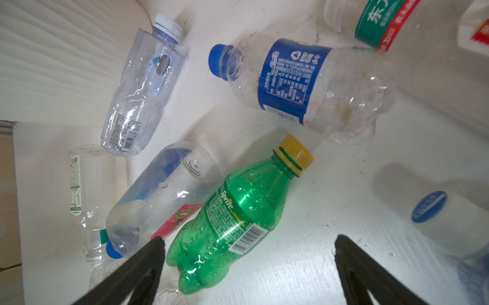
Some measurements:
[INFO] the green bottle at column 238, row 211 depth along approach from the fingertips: 4.0 centimeters
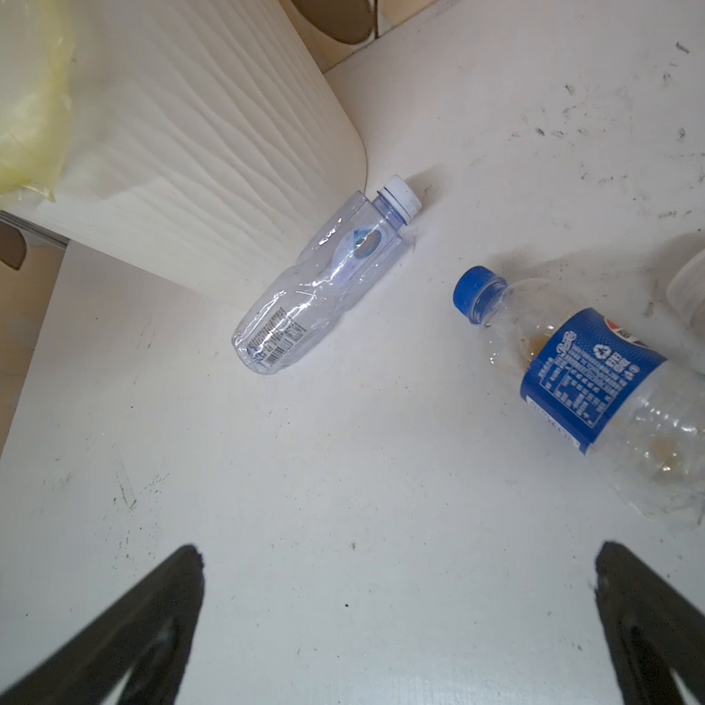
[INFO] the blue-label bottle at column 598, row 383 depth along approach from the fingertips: 8.8 centimeters
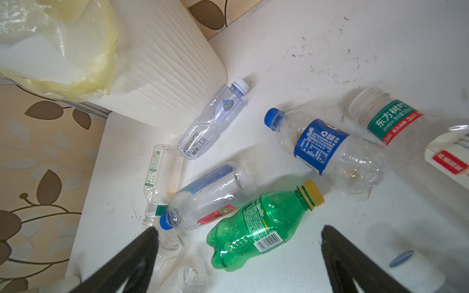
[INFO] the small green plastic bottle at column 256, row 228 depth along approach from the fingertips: 7.3 centimeters
